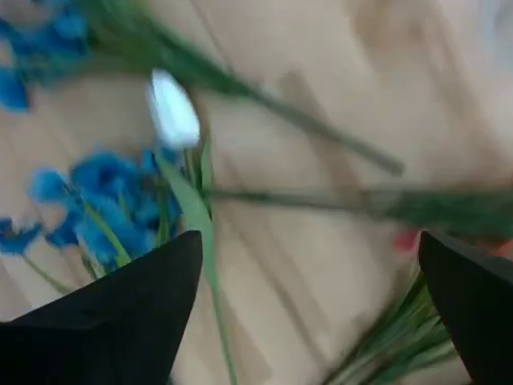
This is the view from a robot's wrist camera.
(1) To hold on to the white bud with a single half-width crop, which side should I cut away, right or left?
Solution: Right.
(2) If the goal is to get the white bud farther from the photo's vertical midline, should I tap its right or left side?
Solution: Right.
